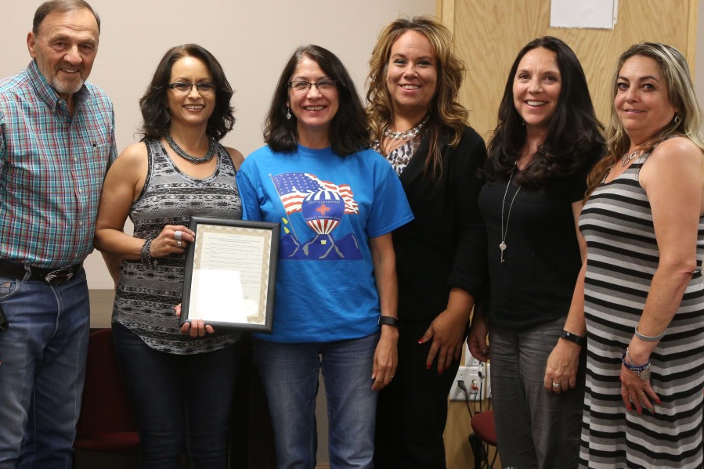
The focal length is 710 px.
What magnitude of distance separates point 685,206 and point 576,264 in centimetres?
40

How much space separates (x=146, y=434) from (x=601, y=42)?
2.43 metres

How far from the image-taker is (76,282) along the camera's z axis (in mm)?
2241

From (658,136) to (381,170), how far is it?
0.78 metres

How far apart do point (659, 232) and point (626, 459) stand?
2.06 feet

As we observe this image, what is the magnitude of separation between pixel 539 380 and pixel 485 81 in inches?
59.3

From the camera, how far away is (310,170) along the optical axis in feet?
7.10

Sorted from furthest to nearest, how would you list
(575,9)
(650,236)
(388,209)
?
(575,9) > (388,209) > (650,236)

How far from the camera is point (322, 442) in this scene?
350cm

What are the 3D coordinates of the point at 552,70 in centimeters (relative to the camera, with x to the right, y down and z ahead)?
(60, -49, 216)

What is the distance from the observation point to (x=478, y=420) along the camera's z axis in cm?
281

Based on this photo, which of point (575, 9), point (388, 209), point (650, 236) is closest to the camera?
point (650, 236)

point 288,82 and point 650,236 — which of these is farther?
point 288,82

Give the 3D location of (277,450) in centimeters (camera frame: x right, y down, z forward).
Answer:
(-23, 66, 218)

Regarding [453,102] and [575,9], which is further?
[575,9]

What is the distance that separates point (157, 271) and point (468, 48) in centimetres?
171

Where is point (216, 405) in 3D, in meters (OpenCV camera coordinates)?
(-0.43, 0.54, 2.26)

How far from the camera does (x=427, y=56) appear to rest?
2319 millimetres

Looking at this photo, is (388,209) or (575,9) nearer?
(388,209)

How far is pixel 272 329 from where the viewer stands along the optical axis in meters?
2.09

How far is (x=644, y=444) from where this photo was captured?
1891 mm

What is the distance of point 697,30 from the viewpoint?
3.39 m

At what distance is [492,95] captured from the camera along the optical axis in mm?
3139
